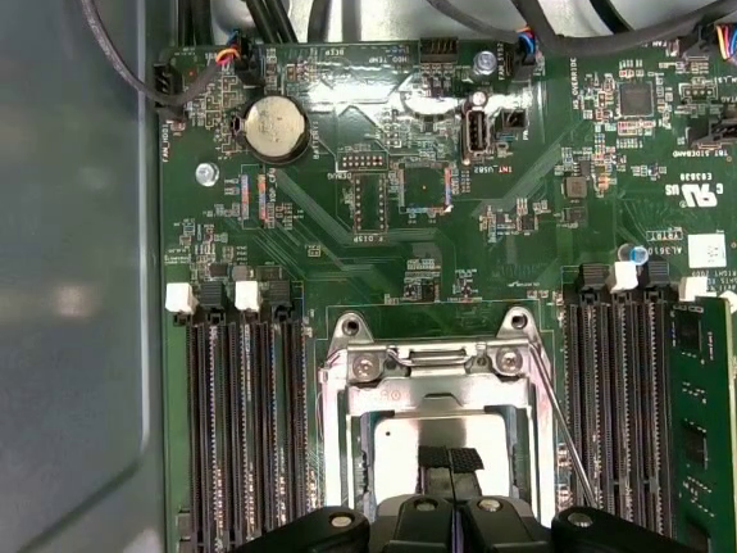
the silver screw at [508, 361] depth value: 164 mm.
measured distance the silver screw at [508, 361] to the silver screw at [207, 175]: 116 mm.
